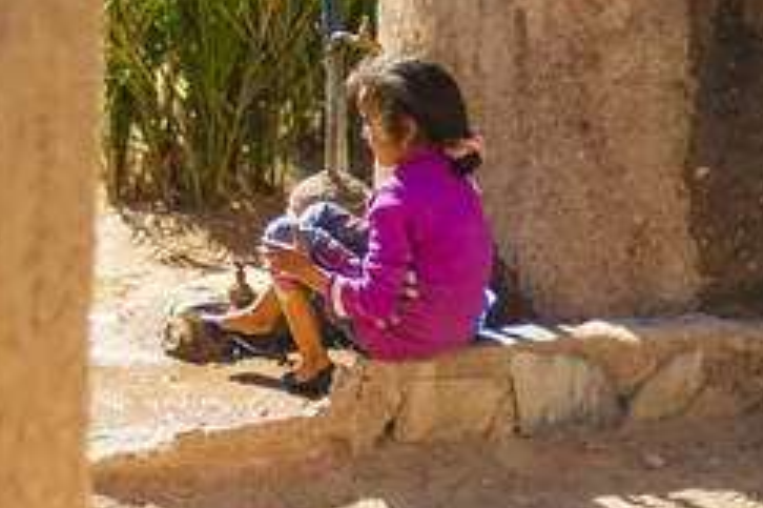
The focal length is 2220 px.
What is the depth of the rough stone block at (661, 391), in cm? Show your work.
Edges: (628, 423), (704, 355)
Physical size ≈ 19.9 cm
Size in the image = √((704 - 628)² + (423 - 355)²) = 102 px
Distance from the camera = focal length · physical size / size in the image = 2220 · 19.9 / 102 = 433.1 cm
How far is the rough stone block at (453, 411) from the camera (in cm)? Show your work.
Edges: (396, 416), (512, 409)
Physical size ≈ 22.1 cm
Size in the image = √((512 - 396)² + (416 - 409)²) = 116 px
Distance from the camera = focal length · physical size / size in the image = 2220 · 22.1 / 116 = 422.9 cm
